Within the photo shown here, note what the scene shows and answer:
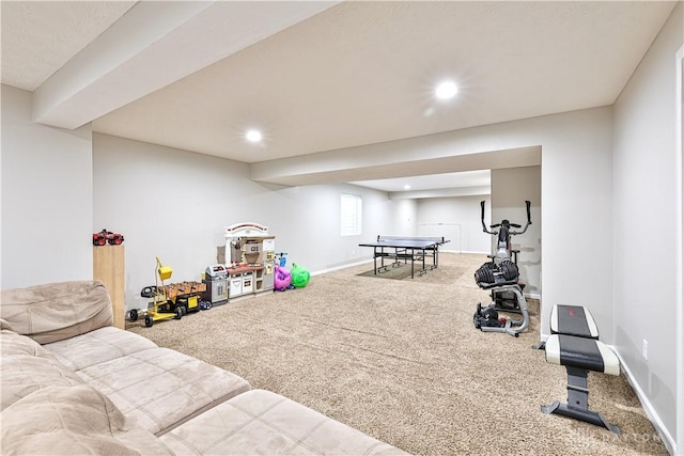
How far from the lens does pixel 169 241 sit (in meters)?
4.37

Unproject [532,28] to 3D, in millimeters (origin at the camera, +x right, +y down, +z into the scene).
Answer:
(1071, -1121, 1664)

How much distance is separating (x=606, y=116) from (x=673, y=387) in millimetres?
2346

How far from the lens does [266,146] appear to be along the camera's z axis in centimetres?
433

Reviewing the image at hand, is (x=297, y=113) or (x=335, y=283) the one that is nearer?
(x=297, y=113)

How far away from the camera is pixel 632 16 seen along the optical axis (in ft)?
5.25

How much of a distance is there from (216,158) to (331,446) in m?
4.82

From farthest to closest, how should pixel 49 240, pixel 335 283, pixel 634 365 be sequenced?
1. pixel 335 283
2. pixel 49 240
3. pixel 634 365

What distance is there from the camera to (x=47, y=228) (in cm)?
253

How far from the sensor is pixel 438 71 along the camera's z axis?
2145mm

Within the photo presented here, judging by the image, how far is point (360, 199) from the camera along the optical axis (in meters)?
9.08

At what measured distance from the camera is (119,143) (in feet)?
12.5

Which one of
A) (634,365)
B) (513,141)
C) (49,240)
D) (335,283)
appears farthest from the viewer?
(335,283)

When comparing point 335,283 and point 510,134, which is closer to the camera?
point 510,134

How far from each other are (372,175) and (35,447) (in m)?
4.75

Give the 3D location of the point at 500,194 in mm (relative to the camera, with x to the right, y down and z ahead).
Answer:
(2714, -566, 5070)

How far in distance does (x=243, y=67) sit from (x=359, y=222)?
7.11 meters

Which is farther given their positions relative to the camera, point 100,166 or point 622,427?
point 100,166

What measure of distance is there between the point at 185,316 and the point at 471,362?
3488mm

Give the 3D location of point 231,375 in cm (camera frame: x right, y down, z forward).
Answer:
(-60, 79, 160)

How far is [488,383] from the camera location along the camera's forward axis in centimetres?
225

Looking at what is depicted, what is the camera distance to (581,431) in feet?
5.70

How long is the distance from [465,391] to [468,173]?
566 centimetres
